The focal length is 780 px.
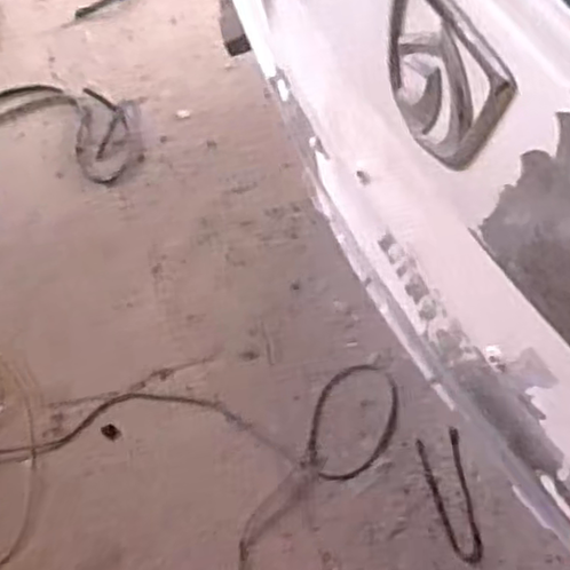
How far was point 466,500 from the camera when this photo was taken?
4.677ft

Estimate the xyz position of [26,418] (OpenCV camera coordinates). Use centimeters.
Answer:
(-51.2, 26.4, 157.0)

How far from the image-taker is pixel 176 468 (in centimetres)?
150.0

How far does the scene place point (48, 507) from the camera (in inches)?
60.15

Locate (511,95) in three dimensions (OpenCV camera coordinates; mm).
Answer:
(118, -99, 398)

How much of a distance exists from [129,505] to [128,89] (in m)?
0.943

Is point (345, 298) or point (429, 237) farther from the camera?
point (345, 298)

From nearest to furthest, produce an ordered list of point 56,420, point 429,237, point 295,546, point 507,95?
point 507,95 < point 429,237 < point 295,546 < point 56,420

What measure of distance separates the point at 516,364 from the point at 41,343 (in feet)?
3.899

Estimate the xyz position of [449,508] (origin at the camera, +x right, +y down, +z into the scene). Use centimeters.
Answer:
(29.9, 40.7, 142.9)

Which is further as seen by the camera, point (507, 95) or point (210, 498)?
point (210, 498)

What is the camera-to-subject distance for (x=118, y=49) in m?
1.878

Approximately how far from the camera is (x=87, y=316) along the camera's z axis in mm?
1642

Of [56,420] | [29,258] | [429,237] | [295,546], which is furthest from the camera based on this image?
[29,258]

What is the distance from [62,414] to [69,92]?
30.59 inches

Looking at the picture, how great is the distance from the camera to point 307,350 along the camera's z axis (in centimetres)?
153.3

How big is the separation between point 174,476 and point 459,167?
3.777 ft

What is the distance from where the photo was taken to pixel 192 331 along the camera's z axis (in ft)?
5.184

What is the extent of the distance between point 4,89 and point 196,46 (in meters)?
0.494

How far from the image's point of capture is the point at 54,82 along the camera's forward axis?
1866 mm

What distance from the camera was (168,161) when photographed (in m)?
1.760

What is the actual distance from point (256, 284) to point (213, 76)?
0.542 m
